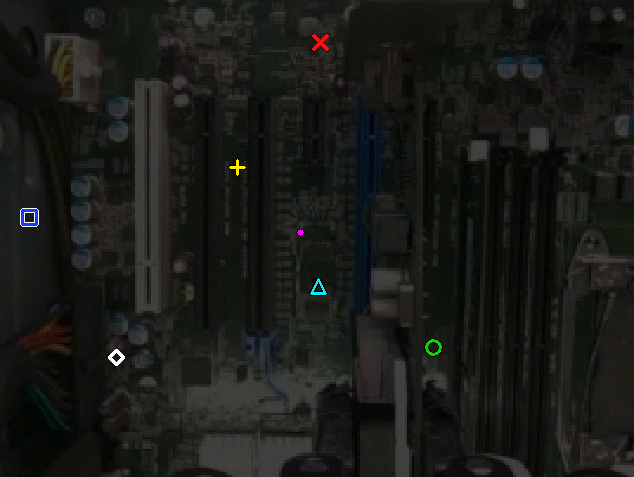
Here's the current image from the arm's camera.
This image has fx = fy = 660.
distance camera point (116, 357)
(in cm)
26.1 centimetres

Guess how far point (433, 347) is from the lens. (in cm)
25.7 centimetres

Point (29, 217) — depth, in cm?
24.0 centimetres

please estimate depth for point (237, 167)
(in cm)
25.3 centimetres

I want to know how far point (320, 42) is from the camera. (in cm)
24.7 centimetres

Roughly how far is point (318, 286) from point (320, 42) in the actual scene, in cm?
9.3 centimetres

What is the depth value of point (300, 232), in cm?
25.5 centimetres

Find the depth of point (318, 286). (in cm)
25.7 centimetres

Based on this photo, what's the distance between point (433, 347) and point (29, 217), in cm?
15.8 centimetres

